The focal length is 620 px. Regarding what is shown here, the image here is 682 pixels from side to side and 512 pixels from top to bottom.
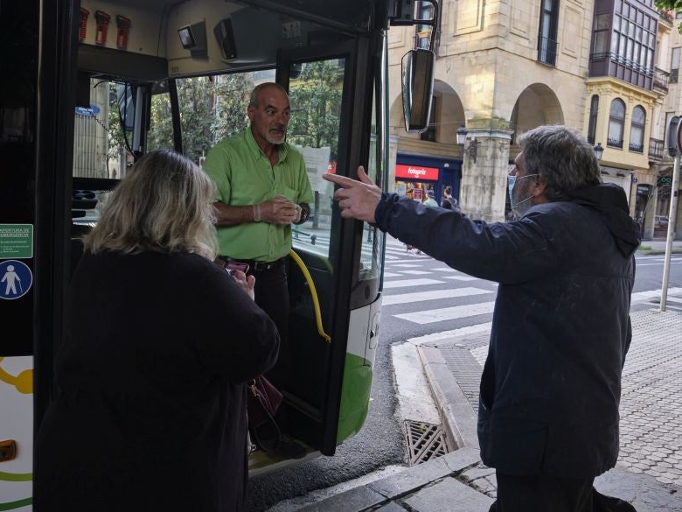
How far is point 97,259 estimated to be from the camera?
5.72ft

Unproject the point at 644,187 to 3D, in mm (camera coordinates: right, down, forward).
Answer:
(16962, -3807, 34867)

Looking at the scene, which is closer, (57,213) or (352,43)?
(57,213)

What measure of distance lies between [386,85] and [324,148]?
0.57 m

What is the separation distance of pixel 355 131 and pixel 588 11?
29457 mm

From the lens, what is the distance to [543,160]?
2.32 meters

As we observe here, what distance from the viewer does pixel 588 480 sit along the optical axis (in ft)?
7.46

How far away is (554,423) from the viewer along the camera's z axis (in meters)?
2.13

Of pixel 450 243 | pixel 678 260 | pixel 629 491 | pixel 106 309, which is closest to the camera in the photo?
pixel 106 309

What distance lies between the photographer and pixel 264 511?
345 centimetres

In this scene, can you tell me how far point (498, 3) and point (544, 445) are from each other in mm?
24346

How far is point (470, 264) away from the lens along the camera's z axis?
2.11 metres

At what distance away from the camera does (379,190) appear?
2.34 m

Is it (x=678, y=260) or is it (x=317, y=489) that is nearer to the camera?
(x=317, y=489)

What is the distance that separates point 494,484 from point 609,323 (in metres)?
1.93

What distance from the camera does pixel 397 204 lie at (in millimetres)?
2266

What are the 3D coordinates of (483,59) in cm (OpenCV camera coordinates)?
(551, -760, 2423)

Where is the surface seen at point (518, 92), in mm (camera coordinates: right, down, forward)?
(7136, -6557, 25041)

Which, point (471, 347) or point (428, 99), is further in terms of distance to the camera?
point (471, 347)

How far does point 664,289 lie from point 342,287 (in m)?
9.65

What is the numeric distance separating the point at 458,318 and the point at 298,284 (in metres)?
5.79

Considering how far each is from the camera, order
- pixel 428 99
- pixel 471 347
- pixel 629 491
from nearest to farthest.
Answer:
1. pixel 428 99
2. pixel 629 491
3. pixel 471 347

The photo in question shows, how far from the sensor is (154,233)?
1716 mm
